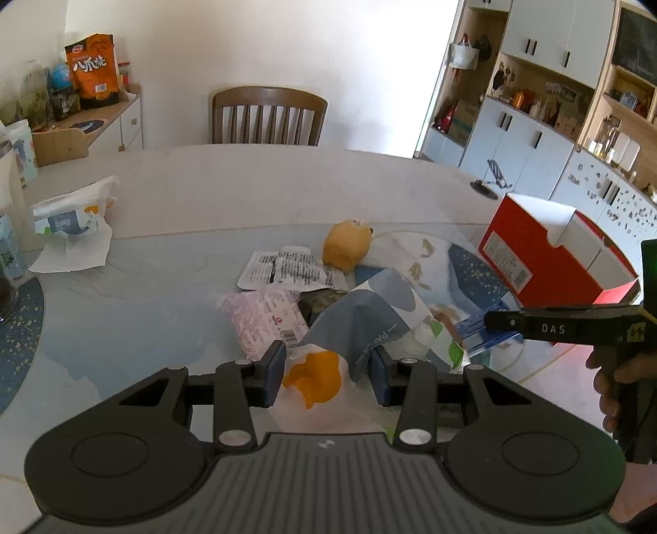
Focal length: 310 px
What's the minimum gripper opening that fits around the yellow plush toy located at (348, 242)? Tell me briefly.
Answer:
roughly 1.9 in
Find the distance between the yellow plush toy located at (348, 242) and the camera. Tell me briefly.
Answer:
13.1 in or so.
